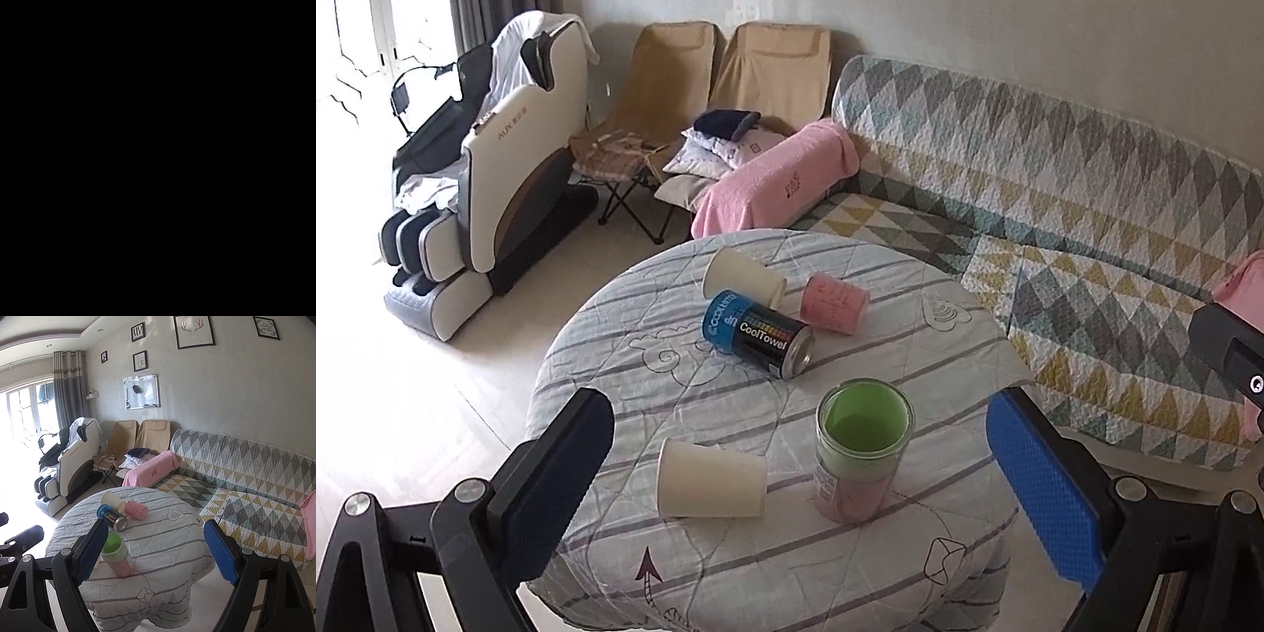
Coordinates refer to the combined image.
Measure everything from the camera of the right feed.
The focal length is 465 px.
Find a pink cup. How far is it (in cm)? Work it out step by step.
Position in the image: (834, 300)
Opposite edges: (802, 294), (859, 316)
Size in the image = √((859 − 802)² + (316 − 294)²) = 61 px
True size ≈ 7.0 cm
Distance from the camera = focal length × true size / size in the image = 465 × 7.0 / 61 = 53.4 cm
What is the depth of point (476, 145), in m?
1.352
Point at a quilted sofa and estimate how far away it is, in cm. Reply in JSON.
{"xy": [1072, 232], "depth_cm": 125.5}
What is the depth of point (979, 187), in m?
1.371
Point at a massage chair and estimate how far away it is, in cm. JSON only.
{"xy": [492, 187], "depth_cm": 146.5}
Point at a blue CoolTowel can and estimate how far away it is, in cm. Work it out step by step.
Position in the image: (758, 334)
Opposite edges: (746, 361), (769, 308)
Size in the image = √((769 − 746)² + (361 − 308)²) = 58 px
True size ≈ 6.1 cm
Distance from the camera = focal length × true size / size in the image = 465 × 6.1 / 58 = 48.9 cm
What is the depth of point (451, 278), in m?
1.437
